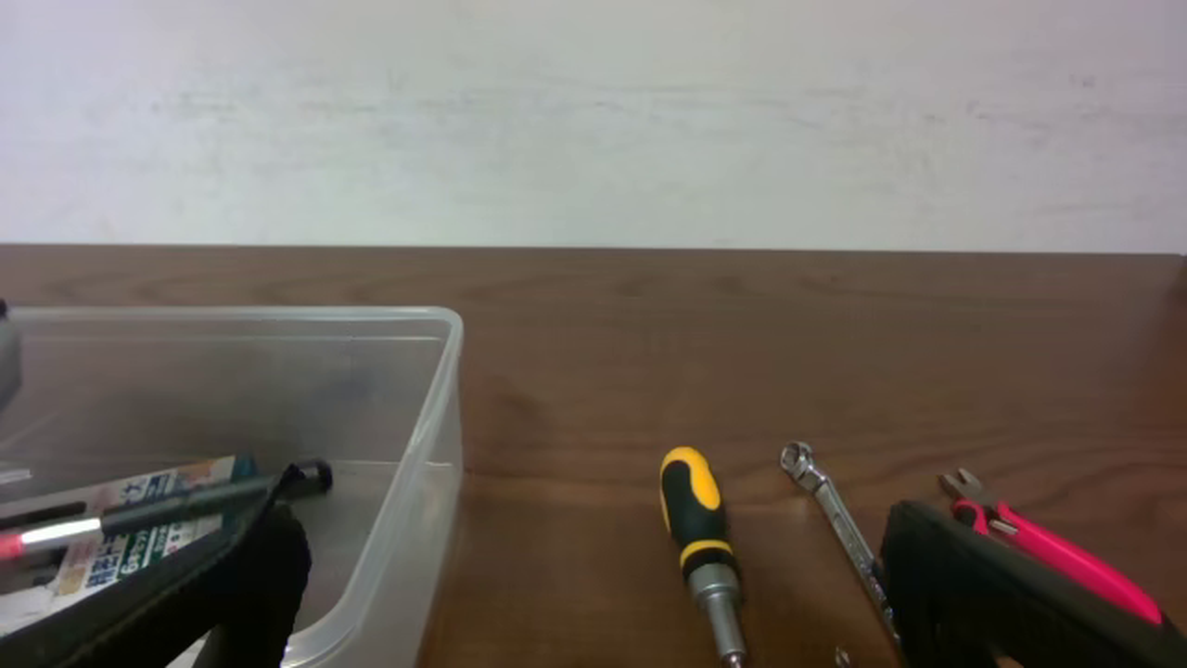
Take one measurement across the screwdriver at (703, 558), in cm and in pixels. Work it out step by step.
True size ≈ 2.3 cm
Edges: (681, 564), (731, 551)
Apparent size = √((731 - 681)² + (564 - 551)²) = 52 px
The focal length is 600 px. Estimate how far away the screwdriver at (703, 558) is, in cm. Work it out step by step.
Depth = focal length × true size / apparent size = 600 × 2.3 / 52 = 26.5 cm
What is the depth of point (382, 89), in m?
0.551
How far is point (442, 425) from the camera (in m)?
0.243
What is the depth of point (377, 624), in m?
0.193
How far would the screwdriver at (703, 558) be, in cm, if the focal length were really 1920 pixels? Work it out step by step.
Depth = focal length × true size / apparent size = 1920 × 2.3 / 52 = 84.9 cm
